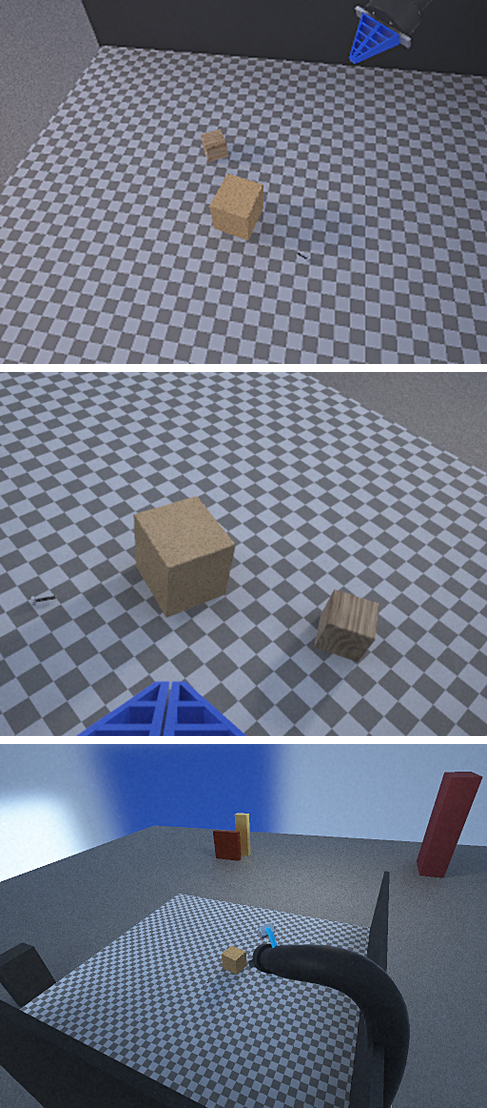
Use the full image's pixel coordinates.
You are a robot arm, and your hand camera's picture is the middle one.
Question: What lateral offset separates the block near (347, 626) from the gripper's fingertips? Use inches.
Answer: Looks like 5.7 inches right.

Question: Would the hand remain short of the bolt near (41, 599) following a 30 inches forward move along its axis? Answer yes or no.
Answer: No

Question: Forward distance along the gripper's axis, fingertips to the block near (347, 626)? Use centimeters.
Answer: Something like 25.2 centimeters.

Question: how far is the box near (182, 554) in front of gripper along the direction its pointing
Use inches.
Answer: That'd be 10.4 inches.

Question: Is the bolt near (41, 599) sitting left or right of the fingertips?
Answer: Looks like left.

